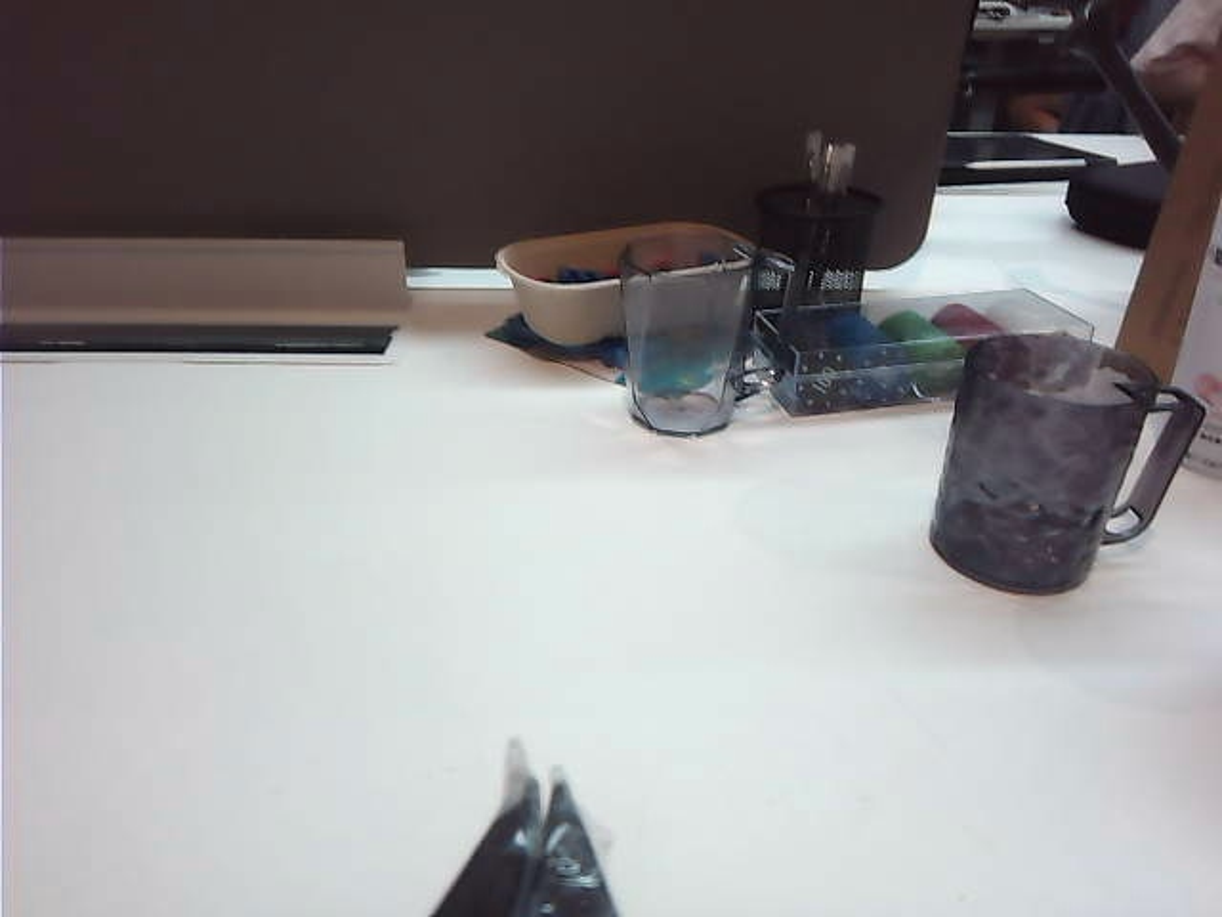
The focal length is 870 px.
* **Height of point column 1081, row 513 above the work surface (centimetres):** 4.3
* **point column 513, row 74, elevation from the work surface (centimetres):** 16.9
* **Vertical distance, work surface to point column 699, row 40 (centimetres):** 19.2
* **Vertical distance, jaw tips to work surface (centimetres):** 17.1
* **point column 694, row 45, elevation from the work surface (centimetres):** 18.9
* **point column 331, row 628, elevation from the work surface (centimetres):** 0.0
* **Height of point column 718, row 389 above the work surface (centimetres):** 3.2
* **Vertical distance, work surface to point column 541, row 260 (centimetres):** 5.0
